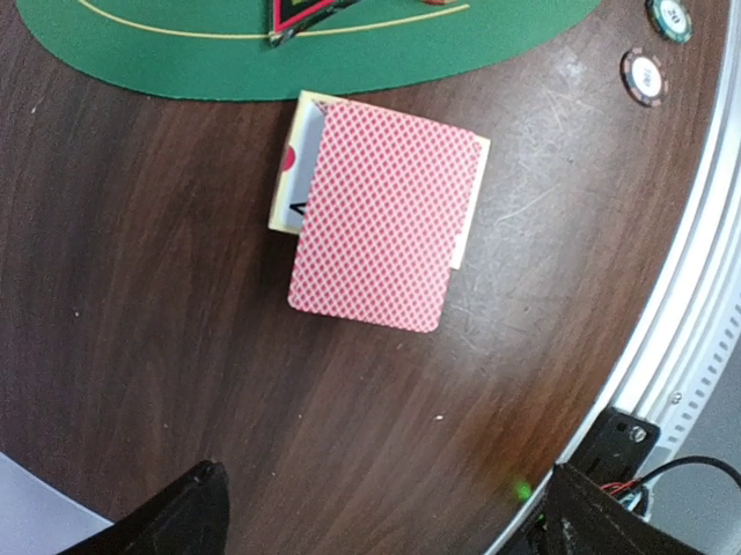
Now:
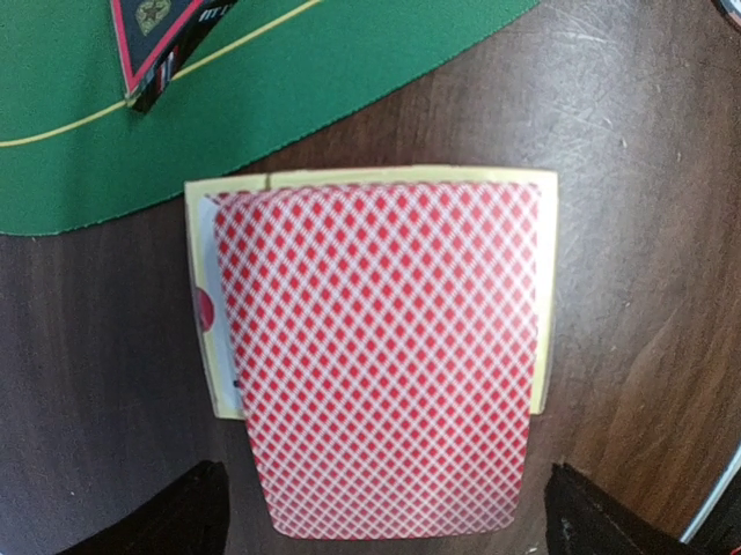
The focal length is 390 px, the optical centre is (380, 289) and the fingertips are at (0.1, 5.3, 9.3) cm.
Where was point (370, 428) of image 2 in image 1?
[363, 249]
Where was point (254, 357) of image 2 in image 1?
[313, 188]
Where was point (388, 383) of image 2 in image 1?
[380, 225]
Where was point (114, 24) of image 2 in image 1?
out of view
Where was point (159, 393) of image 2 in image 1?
[211, 222]
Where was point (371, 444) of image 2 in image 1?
[361, 259]
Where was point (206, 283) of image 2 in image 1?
[296, 144]
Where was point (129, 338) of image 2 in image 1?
[205, 179]
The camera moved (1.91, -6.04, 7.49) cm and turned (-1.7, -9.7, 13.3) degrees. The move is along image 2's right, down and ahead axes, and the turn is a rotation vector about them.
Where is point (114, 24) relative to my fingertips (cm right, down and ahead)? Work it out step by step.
In image 1: out of view, so can't triangulate
Estimated depth ≈ 8.0 cm
Right of the camera ≈ -8.1 cm
Down from the camera ≈ -8.1 cm
Offset = (right, down, depth) − fingertips = (-8.1, -8.1, 8.0) − (0.1, 5.3, 9.3) = (-8.2, -13.4, -1.3) cm
Would the fingertips close on that exact spot? no
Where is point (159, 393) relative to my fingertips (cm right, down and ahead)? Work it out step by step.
In image 1: (211, 222)
Lens distortion: too large to triangulate
Estimated depth ≈ 12.2 cm
Right of the camera ≈ -8.0 cm
Down from the camera ≈ 3.8 cm
Offset = (right, down, depth) − fingertips = (-8.0, 3.8, 12.2) − (0.1, 5.3, 9.3) = (-8.1, -1.5, 2.9) cm
Would the fingertips close on that exact spot? no
